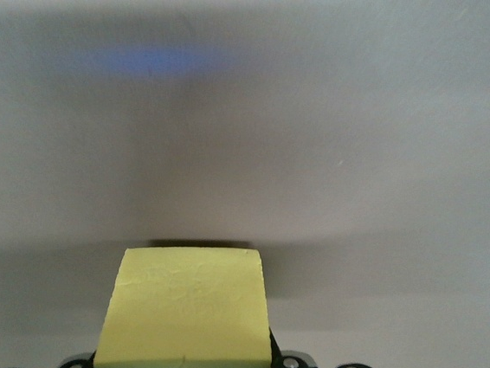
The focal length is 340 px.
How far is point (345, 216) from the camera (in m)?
0.152
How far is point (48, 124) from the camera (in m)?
0.132
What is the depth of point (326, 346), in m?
0.205
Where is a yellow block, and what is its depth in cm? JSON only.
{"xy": [184, 344], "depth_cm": 11.3}
